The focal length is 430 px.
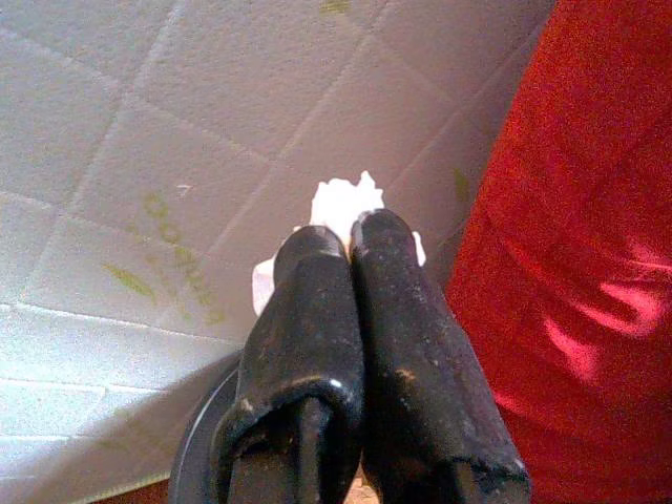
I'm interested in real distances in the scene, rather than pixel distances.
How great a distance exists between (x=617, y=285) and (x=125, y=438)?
568mm

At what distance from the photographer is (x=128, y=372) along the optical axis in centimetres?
44.0

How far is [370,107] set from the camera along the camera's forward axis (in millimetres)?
300

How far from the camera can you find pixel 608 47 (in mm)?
180

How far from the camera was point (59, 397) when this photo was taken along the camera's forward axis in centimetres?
43.9

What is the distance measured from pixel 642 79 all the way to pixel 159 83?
24.7cm

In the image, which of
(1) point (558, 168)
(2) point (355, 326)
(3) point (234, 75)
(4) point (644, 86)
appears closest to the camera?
(2) point (355, 326)

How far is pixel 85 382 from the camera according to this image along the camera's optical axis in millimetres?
434

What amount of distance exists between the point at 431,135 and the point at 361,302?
292mm

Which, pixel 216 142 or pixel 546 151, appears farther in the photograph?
pixel 216 142

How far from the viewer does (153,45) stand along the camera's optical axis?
235mm

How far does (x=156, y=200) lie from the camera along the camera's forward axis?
30.6 centimetres

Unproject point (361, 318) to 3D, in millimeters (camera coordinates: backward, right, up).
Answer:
(-65, 4, -11)

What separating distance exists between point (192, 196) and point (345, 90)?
0.135 meters

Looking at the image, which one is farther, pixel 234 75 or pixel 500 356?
pixel 500 356

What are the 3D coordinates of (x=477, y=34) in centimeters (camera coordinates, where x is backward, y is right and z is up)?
(-28.5, 9.9, 14.7)

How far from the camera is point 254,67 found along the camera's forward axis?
25.9 cm

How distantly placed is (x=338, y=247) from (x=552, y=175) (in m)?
0.196

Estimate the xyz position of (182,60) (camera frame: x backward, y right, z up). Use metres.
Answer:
(-0.245, -0.088, 0.110)

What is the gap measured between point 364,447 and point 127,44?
9.87 inches

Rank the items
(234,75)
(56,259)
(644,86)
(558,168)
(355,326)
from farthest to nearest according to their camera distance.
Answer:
(56,259), (234,75), (558,168), (644,86), (355,326)

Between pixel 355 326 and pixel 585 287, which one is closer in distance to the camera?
pixel 355 326

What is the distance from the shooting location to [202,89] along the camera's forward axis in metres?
0.259
